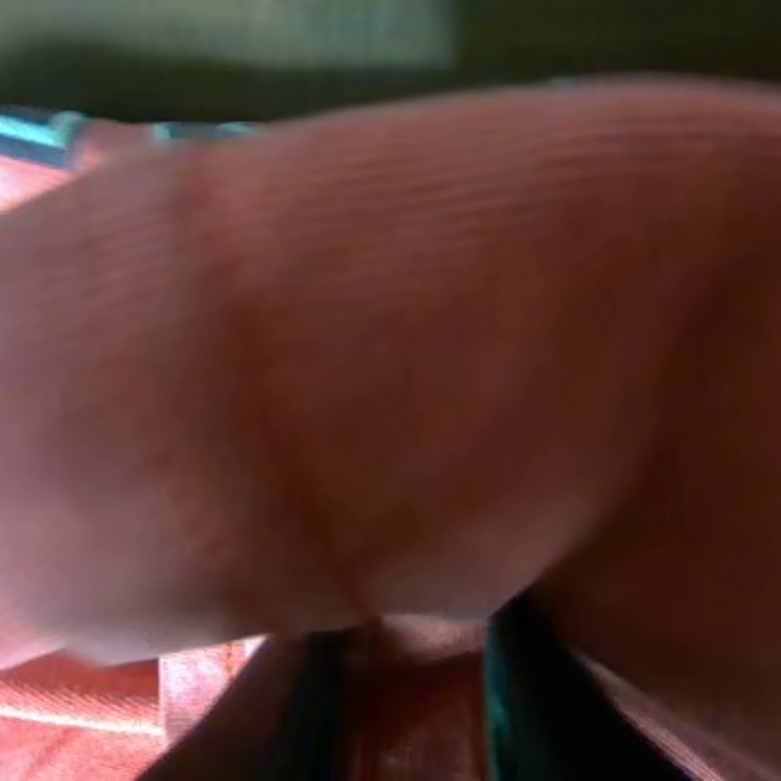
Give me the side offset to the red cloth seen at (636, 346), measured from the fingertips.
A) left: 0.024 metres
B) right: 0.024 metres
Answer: B)
